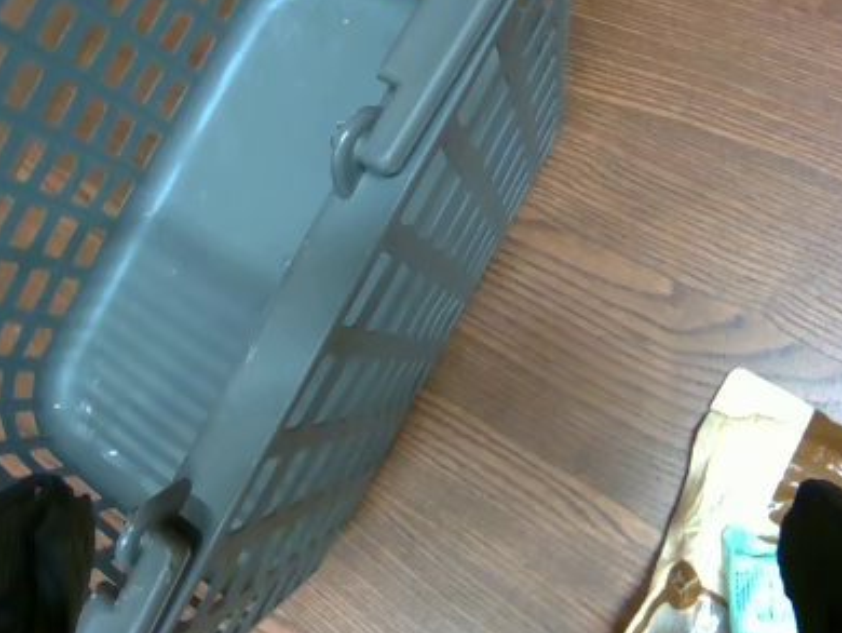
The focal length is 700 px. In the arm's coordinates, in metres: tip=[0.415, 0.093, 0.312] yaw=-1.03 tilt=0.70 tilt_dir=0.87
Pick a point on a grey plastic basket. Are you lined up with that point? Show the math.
Grey plastic basket: pixel (104, 277)
Going straight down, the gripper lands at: (559, 439)
Gap right in the image ~ -0.294 m
Gap up in the image ~ 0.099 m
Image right, in the arm's axes = (cos(yaw), sin(yaw)) = (cos(-1.03), sin(-1.03)) = (0.515, -0.857)
Image up, in the arm's axes = (-sin(yaw), cos(yaw)) = (0.857, 0.515)
Move = gap right * image right + gap up * image up = -0.294 * (0.515, -0.857) + 0.099 * (0.857, 0.515) = (-0.067, 0.303) m
New position = tip + move = (0.415, 0.093) + (-0.067, 0.303) = (0.348, 0.396) m
Distance to move = sqrt((-0.067)**2 + 0.303**2) = 0.310 m
Lined up (within 0.02 m)? 0.310 >= 0.02, so no
